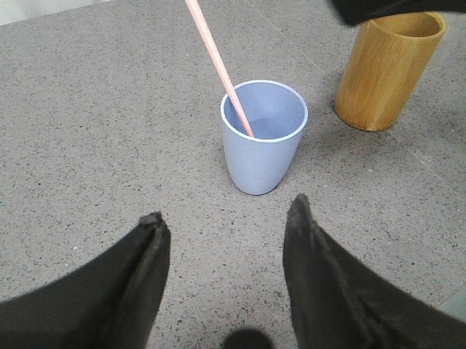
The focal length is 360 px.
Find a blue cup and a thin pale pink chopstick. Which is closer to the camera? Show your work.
Blue cup: pixel (275, 109), depth ≈ 36.0 cm
Thin pale pink chopstick: pixel (196, 14), depth ≈ 28.3 cm
Comparison: 28.3 < 36.0
Closer: thin pale pink chopstick
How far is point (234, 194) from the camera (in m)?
0.387
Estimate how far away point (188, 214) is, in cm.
37.0
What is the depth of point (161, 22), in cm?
59.0
